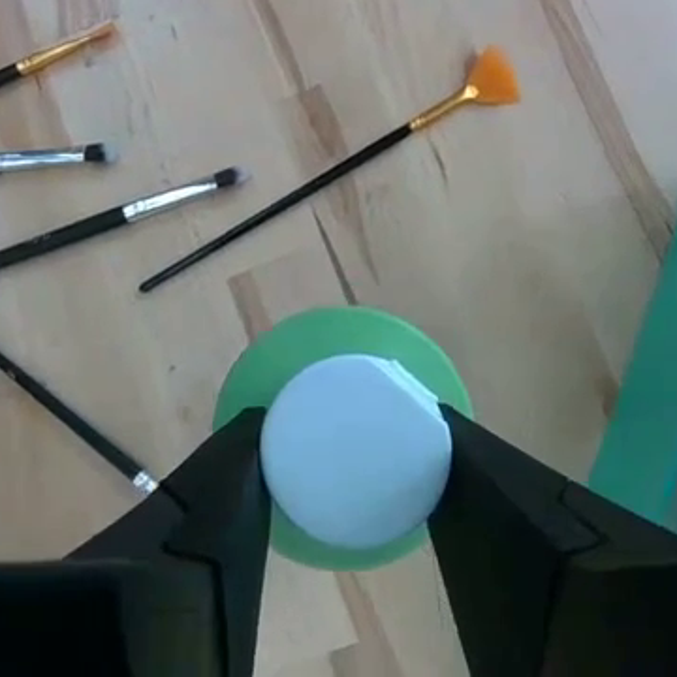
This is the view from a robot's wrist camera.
How far left or right should I steer the arm to line up with the orange-tipped brush at [493, 87]? Just about 6.8 cm right.
What's the remaining forward stroke to the orange-tipped brush at [493, 87]? 17.4 cm.
